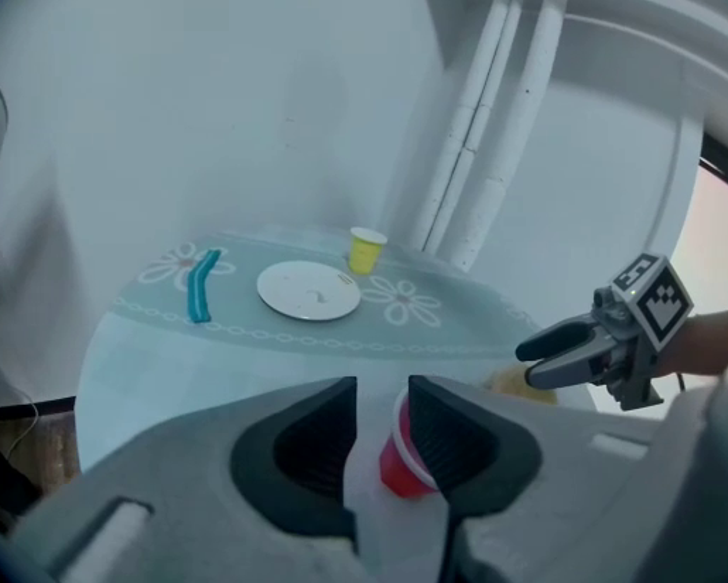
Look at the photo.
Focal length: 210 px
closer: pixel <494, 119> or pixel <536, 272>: pixel <494, 119>
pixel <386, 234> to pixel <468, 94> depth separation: 0.570 metres
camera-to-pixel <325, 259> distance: 0.443 metres
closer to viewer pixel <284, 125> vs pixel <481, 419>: pixel <481, 419>
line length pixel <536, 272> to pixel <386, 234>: 0.706 metres
